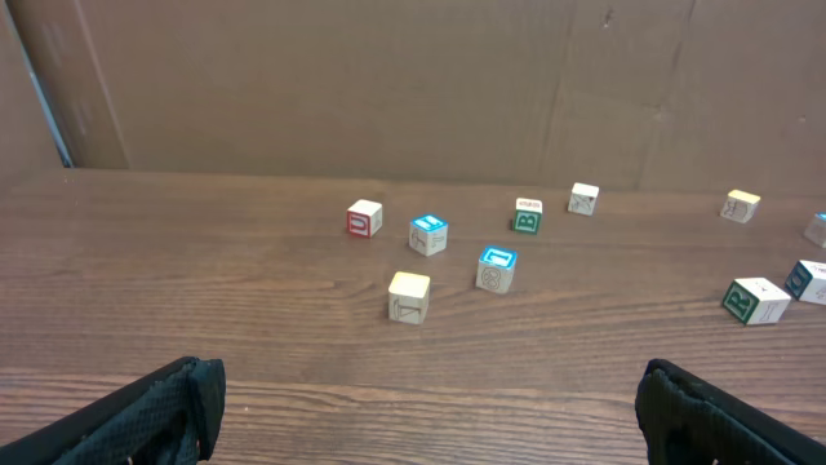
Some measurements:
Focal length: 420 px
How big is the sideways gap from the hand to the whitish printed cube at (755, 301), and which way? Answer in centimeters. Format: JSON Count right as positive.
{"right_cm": 29.5}
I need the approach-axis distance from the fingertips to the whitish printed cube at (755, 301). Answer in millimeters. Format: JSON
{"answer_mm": 226}
